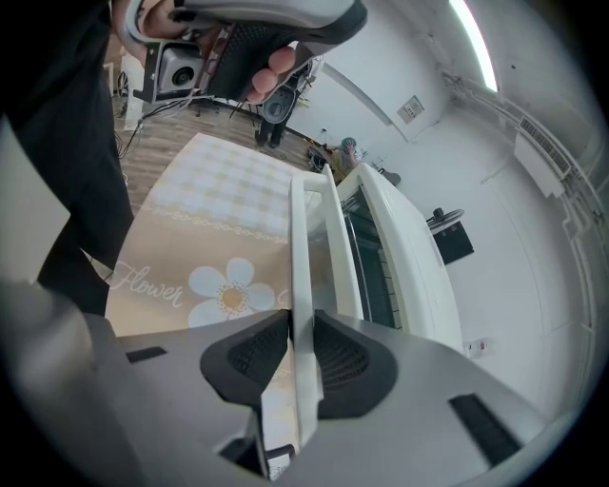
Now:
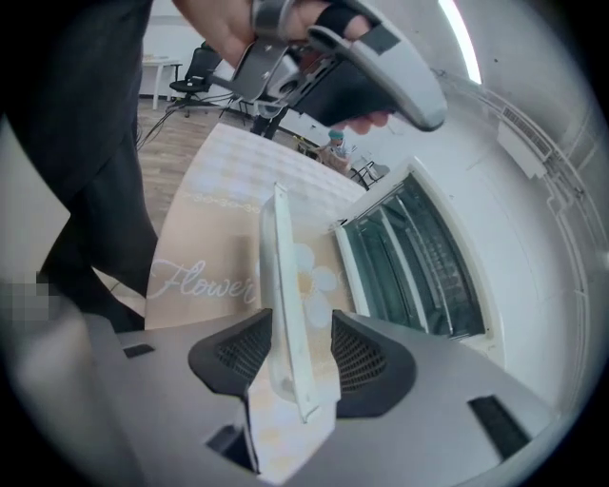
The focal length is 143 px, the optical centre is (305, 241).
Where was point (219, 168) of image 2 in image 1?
[182, 181]
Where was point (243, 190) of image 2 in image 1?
[198, 203]
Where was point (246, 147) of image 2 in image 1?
[217, 157]
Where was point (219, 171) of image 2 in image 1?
[181, 184]
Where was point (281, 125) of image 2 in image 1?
[289, 126]
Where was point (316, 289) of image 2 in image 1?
[247, 306]
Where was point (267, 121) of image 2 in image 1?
[274, 123]
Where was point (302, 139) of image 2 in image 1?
[312, 142]
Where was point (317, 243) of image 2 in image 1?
[264, 258]
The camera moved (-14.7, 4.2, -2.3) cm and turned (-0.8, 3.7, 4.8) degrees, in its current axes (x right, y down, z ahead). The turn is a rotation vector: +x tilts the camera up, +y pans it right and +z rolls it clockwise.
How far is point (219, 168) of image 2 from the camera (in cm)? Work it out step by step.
Match in image 1: (182, 181)
Lens distortion: too large to triangulate
Estimated depth: about 29.3 cm
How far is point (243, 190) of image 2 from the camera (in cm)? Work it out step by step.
Match in image 1: (198, 203)
Lens distortion: too large to triangulate
Estimated depth: about 30.3 cm
